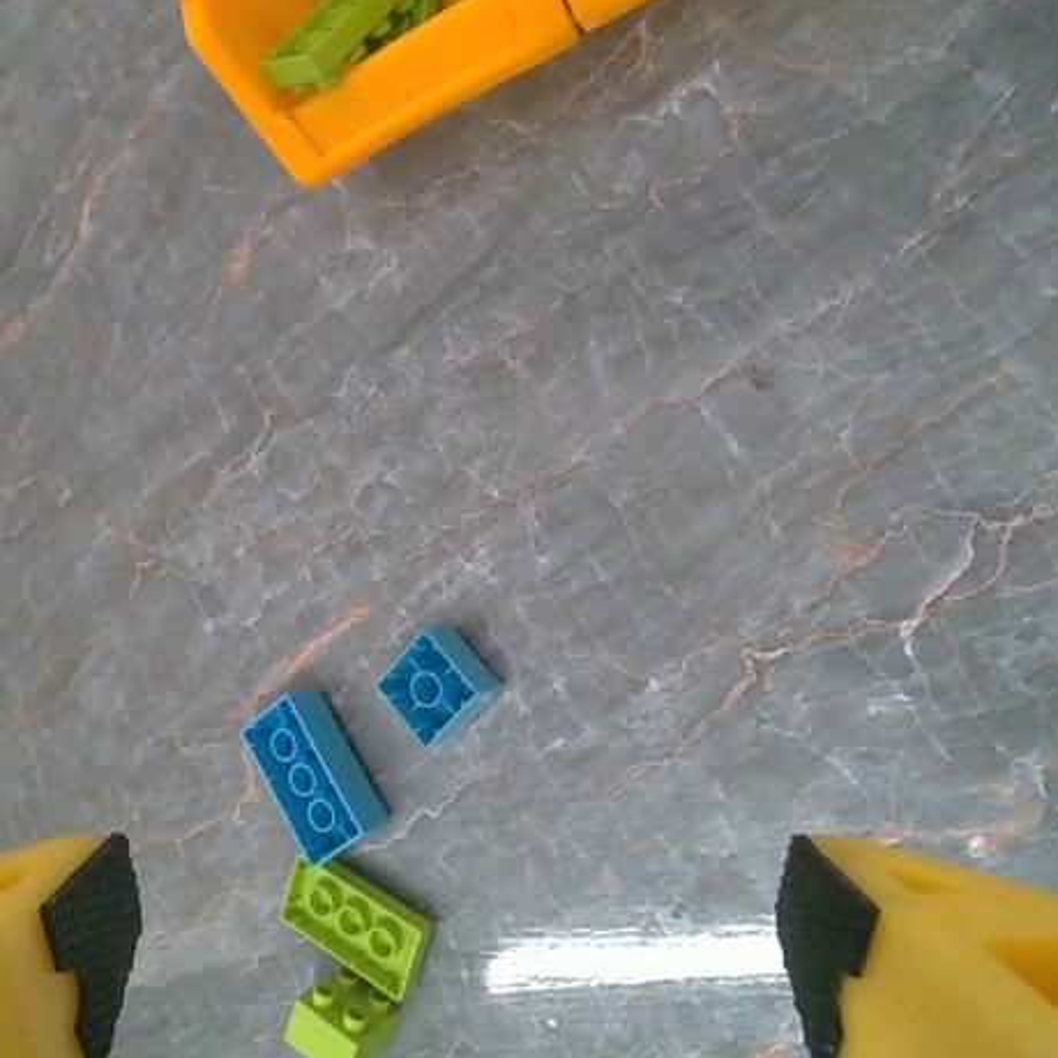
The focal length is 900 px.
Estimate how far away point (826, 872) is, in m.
0.08
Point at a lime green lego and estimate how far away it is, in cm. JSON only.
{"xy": [358, 925], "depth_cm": 36.5}
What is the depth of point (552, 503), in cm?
33.0
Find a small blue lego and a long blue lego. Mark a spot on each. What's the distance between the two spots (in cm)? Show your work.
Small blue lego: at (441, 685), depth ≈ 32.8 cm
Long blue lego: at (316, 775), depth ≈ 35.8 cm
Offset across the image ≈ 6.4 cm
Depth offset = 35.8 - 32.8 = 3.0 cm
Distance = √(offset across the image² + depth offset²) = √(6.4² + 3.0²) = 7.1 cm
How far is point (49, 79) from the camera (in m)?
0.48
